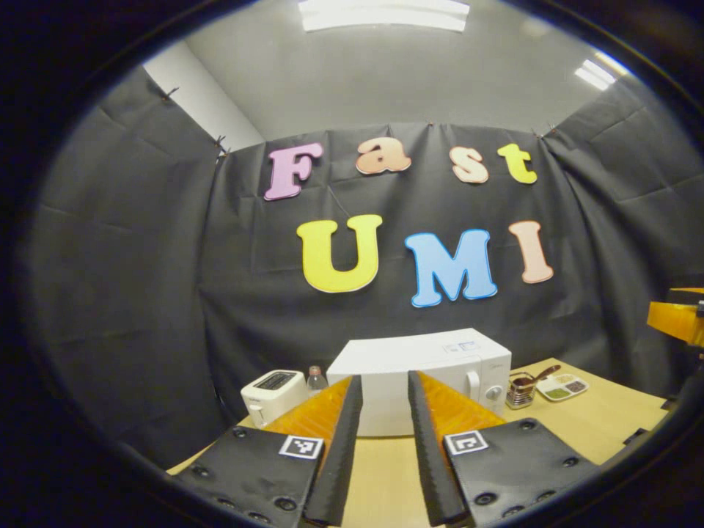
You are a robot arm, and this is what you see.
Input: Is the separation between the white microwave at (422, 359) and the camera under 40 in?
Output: yes
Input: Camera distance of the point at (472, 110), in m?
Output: approximately 1.657 m
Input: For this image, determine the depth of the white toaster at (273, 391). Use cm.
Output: approximately 53.3 cm
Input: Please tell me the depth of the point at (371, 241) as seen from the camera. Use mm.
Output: approximately 902 mm
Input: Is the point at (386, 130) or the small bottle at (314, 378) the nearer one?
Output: the small bottle at (314, 378)
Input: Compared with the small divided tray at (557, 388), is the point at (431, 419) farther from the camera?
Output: no
